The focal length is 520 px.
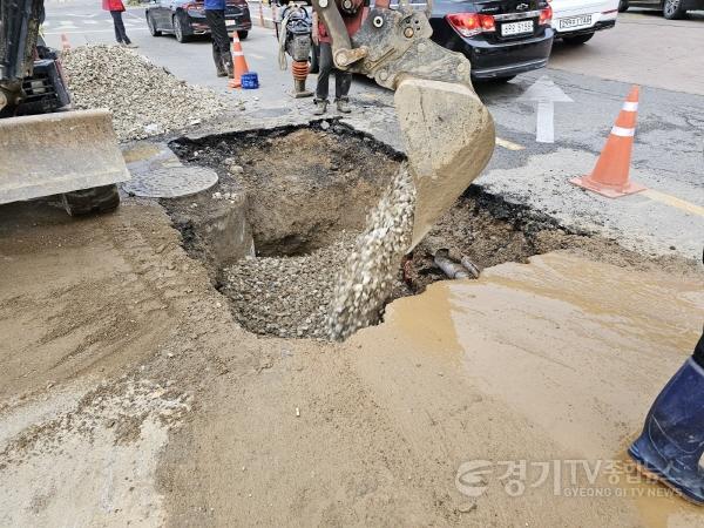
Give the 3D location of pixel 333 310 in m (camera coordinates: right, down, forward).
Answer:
(-0.13, 0.34, 3.84)

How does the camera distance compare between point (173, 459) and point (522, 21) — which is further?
point (522, 21)

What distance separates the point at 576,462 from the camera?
2.07 m

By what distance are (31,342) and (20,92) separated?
5.74ft

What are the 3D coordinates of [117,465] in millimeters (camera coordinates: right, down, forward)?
(-951, 817, 2109)

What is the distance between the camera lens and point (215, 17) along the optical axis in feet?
28.5

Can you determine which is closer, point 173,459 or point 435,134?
point 173,459

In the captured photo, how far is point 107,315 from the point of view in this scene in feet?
9.97

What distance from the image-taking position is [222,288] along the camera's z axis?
4328 millimetres

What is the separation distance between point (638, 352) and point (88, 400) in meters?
2.71

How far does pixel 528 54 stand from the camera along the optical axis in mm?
7391

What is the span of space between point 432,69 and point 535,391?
65.5 inches

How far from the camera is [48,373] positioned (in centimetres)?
262

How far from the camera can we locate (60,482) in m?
2.05

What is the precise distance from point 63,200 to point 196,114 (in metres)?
3.20

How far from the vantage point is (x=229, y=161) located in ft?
18.4

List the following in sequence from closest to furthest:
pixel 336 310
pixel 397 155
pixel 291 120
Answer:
pixel 336 310
pixel 397 155
pixel 291 120

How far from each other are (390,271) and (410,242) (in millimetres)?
283

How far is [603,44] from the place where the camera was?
10.6 m

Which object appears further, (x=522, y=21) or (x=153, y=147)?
(x=522, y=21)

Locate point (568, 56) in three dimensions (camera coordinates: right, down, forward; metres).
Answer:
(4.11, -3.93, 9.85)

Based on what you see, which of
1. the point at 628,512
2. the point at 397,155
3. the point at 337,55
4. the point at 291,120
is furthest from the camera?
the point at 291,120

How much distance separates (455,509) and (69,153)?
3.26 meters
